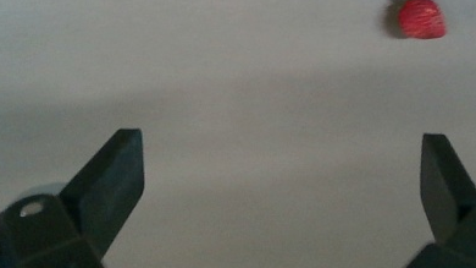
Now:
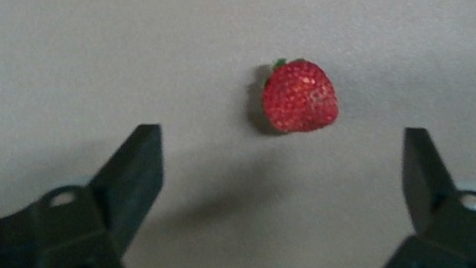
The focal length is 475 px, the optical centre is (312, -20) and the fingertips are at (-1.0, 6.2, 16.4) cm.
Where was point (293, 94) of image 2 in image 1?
[420, 17]
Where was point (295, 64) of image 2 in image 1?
out of view
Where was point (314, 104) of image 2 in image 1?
[432, 25]
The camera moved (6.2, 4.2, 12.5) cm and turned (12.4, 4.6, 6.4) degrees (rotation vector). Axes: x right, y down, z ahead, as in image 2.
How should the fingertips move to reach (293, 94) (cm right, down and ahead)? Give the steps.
Same point in image 1: (420, 17)
Lens distortion: small
Corrected for the turn = (420, 17) rotated by (-12.4, -4.6, -6.4) degrees = (393, 112)
Parallax in x = 393 - 293 = 100 px
Pixels from centre = 393 - 312 = 81 px
Depth = (focal length * move right - pixels from centre * move ahead) / parallax = (475 * 6.2 - 81 * 12.5) / 100 = (2945 - 1012.5) / 100 = 1932.5 / 100 = 19.3 cm
Right of the camera = (x - centre x) * depth / focal length = (293 - 312) * 19.3 / 475 = -0.8 cm
Down from the camera = (y - centre y) * depth / focal length = (94 - (-20)) * 19.3 / 475 = 4.6 cm
From the fingertips = (right, down, depth) - fingertips = (-0.8, 4.6, 19.3) - (-1.0, 6.2, 16.4) = (0.2, -1.6, 2.9) cm
Between the fingers? no
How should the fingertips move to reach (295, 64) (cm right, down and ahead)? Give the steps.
Same point in image 1: out of view, so can't triangulate
Depth ~ 20.0 cm
Right of the camera = (x - centre x) * depth / focal length = (295 - 312) * 20.0 / 475 = -0.7 cm
Down from the camera = (y - centre y) * depth / focal length = (64 - (-20)) * 20.0 / 475 = 3.5 cm
From the fingertips = (right, down, depth) - fingertips = (-0.7, 3.5, 20.0) - (-1.0, 6.2, 16.4) = (0.3, -2.7, 3.6) cm
Between the fingers? no
